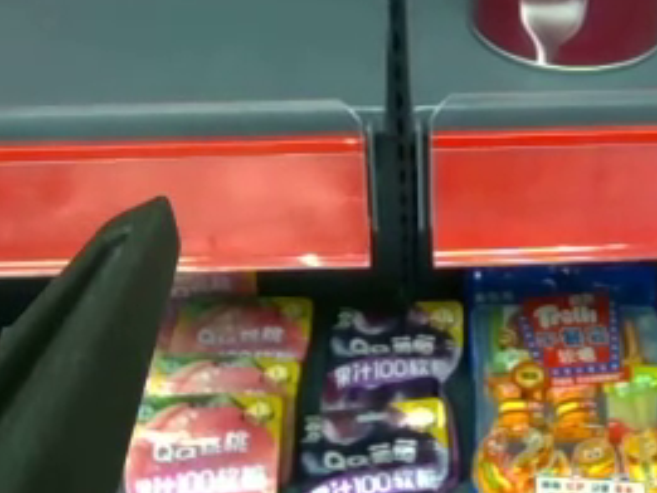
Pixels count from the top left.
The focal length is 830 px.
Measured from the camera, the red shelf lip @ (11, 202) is 24.7 cm away.
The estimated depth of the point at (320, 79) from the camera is 24.7 cm.
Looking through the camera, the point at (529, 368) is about 59.0 cm away.
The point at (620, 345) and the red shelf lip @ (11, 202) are 48.0 cm apart.
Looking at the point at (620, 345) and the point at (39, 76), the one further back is the point at (620, 345).
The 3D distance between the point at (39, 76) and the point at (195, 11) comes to 5.6 cm.
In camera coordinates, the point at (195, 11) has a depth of 28.3 cm.
